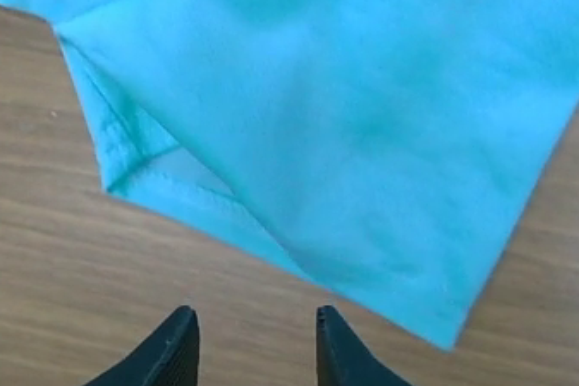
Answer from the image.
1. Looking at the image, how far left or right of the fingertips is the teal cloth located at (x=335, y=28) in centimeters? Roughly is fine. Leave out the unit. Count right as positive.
+2
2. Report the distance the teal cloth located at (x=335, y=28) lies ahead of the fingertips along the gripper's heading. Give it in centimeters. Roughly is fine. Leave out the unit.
9
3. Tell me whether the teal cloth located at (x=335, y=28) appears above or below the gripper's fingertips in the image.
above
